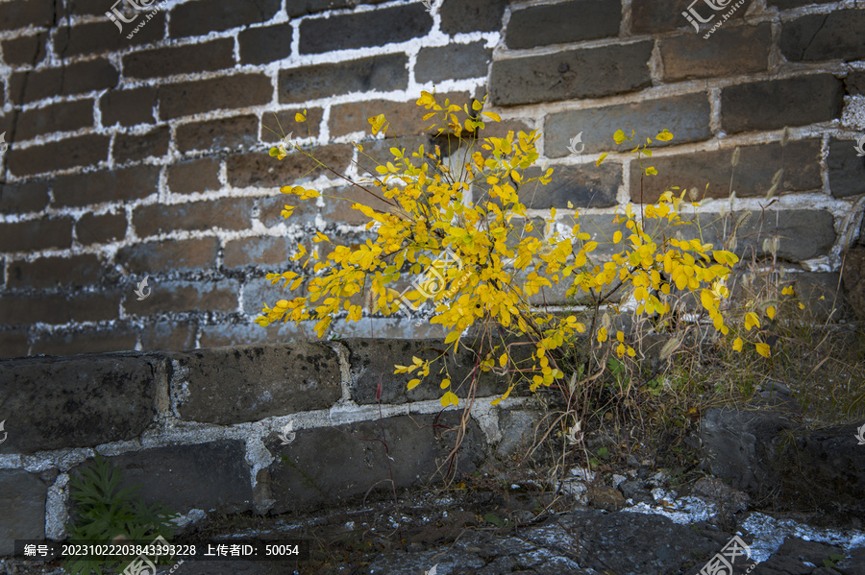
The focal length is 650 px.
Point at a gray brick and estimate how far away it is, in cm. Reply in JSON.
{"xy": [365, 458], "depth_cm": 107.2}
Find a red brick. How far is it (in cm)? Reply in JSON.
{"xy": [744, 174], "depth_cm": 130.6}
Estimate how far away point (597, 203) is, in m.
1.370
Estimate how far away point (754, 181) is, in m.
1.300
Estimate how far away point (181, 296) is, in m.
1.602
